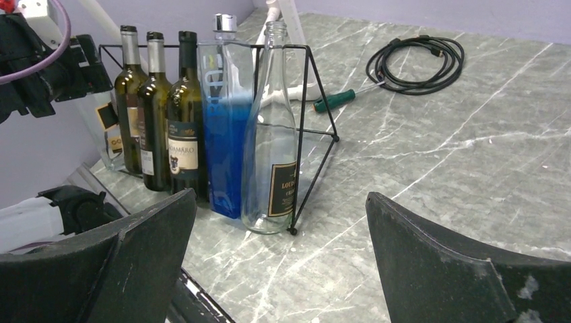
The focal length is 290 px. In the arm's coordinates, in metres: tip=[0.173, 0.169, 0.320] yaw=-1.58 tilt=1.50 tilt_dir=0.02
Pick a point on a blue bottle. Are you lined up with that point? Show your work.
Blue bottle: at (225, 53)
Going straight down, the gripper lands at: (360, 303)
Offset right in the image ≈ -0.125 m
Offset up in the image ≈ 0.298 m
Image right, in the arm's axes = (cos(yaw), sin(yaw)) = (cos(-1.58), sin(-1.58)) = (-0.009, -1.000)
Image up, in the arm's axes = (-sin(yaw), cos(yaw)) = (1.000, -0.009)
Move = offset right · image right + offset up · image up = -0.125 · (-0.009, -1.000) + 0.298 · (1.000, -0.009) = (0.299, 0.122) m
New position = tip + move = (0.173, 0.169) + (0.299, 0.122) = (0.472, 0.291) m
Distance to move = √(0.299² + 0.122²) = 0.323 m
Lined up (within 0.02 m)? 0.323 ≥ 0.02, so no
